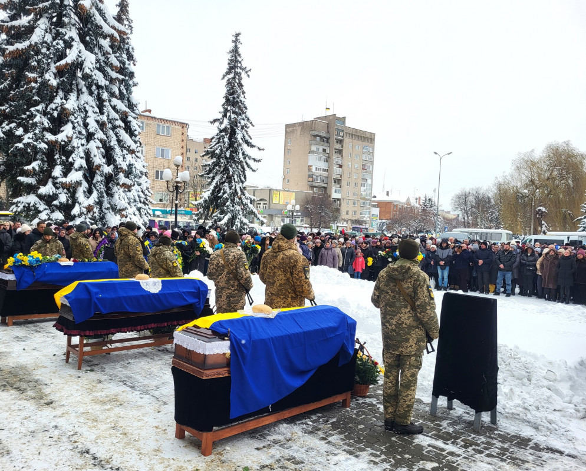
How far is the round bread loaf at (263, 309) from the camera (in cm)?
491.0
